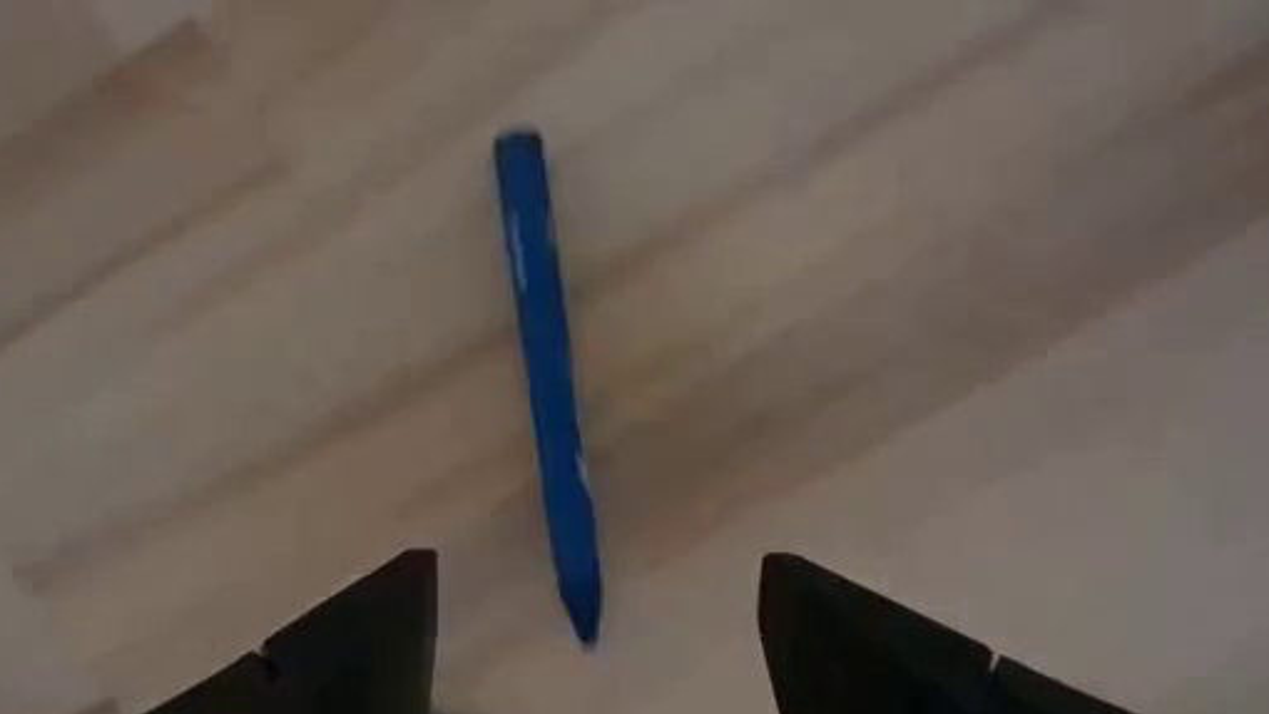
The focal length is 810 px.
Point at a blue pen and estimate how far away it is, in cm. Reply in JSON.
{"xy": [521, 157], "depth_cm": 12.8}
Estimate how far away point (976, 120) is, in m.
0.14
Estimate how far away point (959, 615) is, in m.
0.16
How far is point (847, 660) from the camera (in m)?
0.08
